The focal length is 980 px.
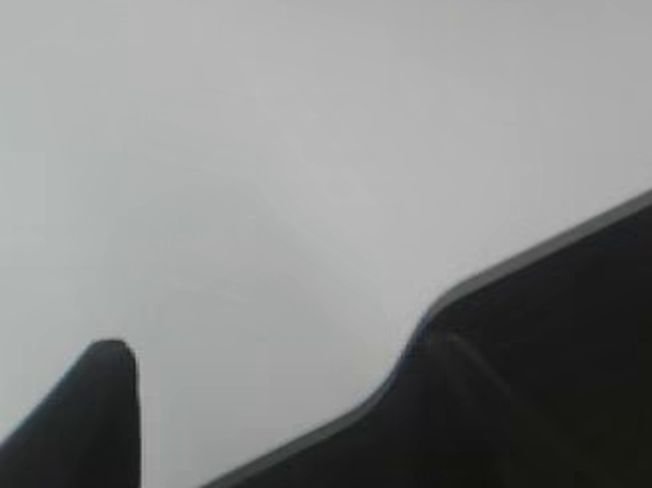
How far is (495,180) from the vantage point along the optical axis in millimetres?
405

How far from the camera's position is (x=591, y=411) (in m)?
1.142

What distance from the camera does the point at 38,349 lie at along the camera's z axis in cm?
36.9

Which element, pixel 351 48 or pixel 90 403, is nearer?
pixel 90 403

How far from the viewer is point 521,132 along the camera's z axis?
1.361 ft

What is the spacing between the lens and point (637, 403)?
3.764 ft

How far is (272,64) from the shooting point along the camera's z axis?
42.8 cm

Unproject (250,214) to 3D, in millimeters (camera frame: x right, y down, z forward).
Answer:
(-31, -12, 396)

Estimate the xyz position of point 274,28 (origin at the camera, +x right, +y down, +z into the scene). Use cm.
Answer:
(-2.3, -9.8, 43.7)

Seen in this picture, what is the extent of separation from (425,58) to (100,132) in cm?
14.6

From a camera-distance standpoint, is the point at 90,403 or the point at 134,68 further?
the point at 134,68

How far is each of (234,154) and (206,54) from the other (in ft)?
0.178

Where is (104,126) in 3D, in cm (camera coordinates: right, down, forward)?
(-9.5, -5.0, 41.3)

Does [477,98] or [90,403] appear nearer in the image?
[90,403]

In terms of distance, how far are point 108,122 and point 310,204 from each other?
9.6 centimetres

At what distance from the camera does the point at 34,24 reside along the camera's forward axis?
17.26 inches

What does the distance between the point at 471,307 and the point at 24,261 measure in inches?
7.06

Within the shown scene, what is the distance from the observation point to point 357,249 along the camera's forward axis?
1.282ft

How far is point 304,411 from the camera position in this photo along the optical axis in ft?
1.196

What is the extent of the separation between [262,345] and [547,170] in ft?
0.451

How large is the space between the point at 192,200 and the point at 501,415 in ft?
1.013
